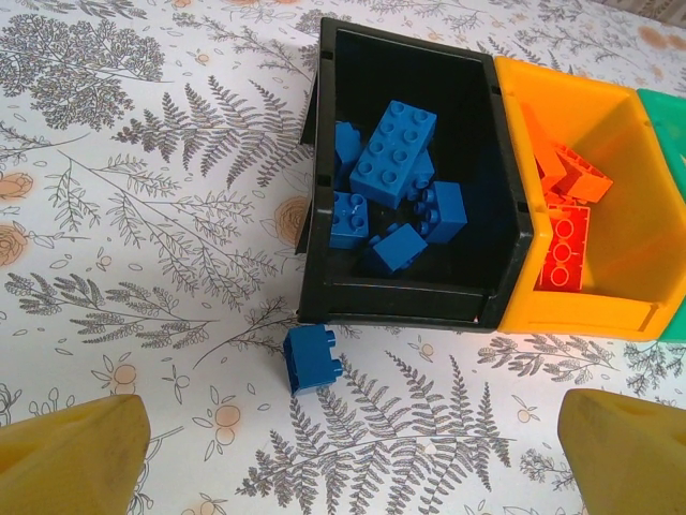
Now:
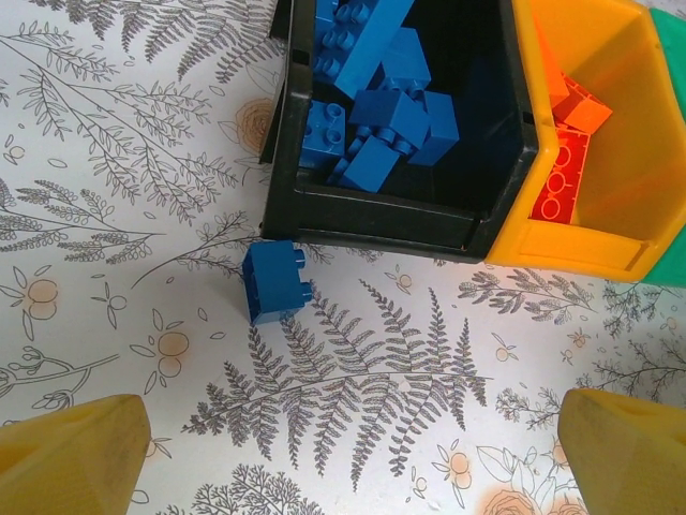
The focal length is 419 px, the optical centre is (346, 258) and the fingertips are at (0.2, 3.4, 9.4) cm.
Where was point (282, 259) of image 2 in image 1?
[316, 340]
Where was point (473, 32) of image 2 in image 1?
[473, 130]
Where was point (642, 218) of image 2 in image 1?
[650, 280]
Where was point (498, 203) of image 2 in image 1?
[503, 281]
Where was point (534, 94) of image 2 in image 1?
[527, 185]
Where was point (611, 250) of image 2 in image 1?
[621, 313]
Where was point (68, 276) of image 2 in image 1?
[143, 360]
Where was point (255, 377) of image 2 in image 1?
[297, 443]
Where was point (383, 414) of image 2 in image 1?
[411, 476]
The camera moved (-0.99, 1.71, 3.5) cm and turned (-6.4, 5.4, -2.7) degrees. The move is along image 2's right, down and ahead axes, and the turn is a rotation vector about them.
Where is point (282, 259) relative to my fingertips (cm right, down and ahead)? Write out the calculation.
Same point in image 1: (316, 340)
Lens distortion: small
Corrected for the turn = (316, 340) rotated by (6.4, -5.4, 2.7) degrees = (274, 290)
Shift in y = 290 - 259 = 31 px
Pixels from centre = 290 - 258 = 32 px
Depth = (focal length × move down - pixels from centre × move ahead) / shift = (419 × 1.71 - 32 × 3.5) / 31 = (716.49 - 112) / 31 = 604.49 / 31 = 19.5 cm
Right of the camera = (x - centre x) × depth / focal length = (282 - 346) × 19.5 / 419 = -3.0 cm
Down from the camera = (y - centre y) × depth / focal length = (259 - 258) × 19.5 / 419 = 0.0 cm
From the fingertips = (right, down, depth) - fingertips = (-3.0, 0.0, 19.5) - (0.2, 3.4, 9.4) = (-3.2, -3.4, 10.1) cm
Is that point where the fingertips would close? no
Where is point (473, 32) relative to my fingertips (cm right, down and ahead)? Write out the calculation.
Same point in image 1: (473, 130)
Lens distortion: small
Corrected for the turn = (473, 130) rotated by (6.4, -5.4, 2.7) degrees = (442, 86)
Shift in y = 86 - 32 = 54 px
Pixels from centre = 86 - 258 = -172 px
Depth = (focal length × move down - pixels from centre × move ahead) / shift = (419 × 1.71 - (-172) × 3.5) / 54 = (716.49 - (-602)) / 54 = 1318.49 / 54 = 24.4 cm
Right of the camera ≈ 7.5 cm
Down from the camera ≈ -13.3 cm
From the fingertips = (right, down, depth) - fingertips = (7.5, -13.3, 24.4) - (0.2, 3.4, 9.4) = (7.3, -16.7, 15.0) cm
Is that point where the fingertips would close? no
